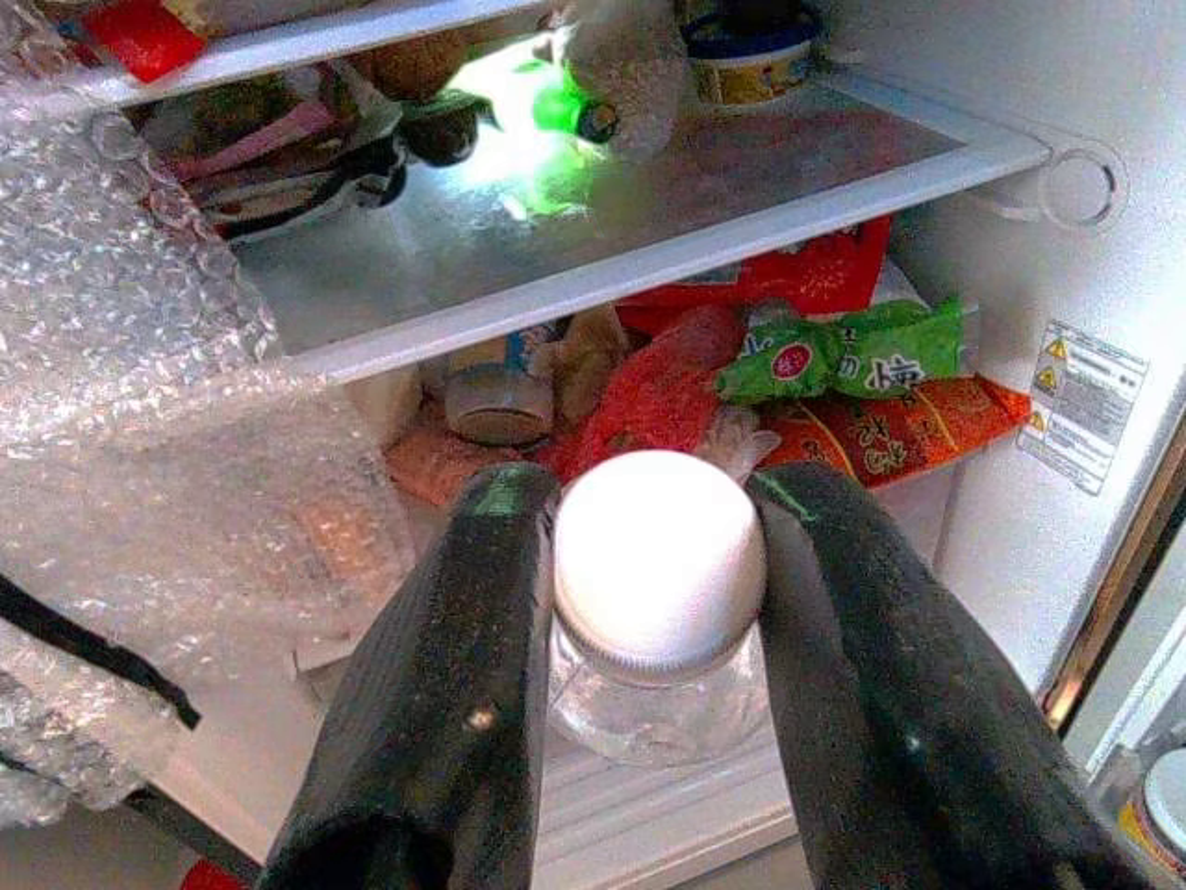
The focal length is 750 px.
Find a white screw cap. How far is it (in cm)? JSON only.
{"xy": [660, 547], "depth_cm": 8.9}
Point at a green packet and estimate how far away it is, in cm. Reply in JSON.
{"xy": [875, 353], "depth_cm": 49.3}
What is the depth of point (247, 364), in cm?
23.5
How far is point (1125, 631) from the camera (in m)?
0.537
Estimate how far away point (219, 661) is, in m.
0.368
